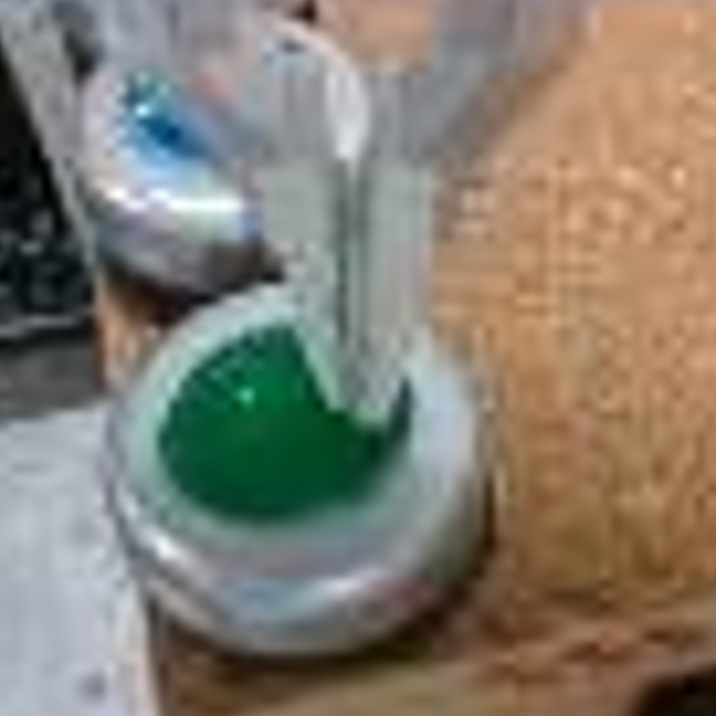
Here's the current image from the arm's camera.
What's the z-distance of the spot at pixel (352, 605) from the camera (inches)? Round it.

7 inches

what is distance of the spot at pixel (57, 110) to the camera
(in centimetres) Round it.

115 centimetres

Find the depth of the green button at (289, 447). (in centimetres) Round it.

18 centimetres

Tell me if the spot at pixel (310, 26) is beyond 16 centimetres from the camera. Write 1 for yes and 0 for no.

1

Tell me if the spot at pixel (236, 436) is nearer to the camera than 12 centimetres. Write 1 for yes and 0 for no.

0

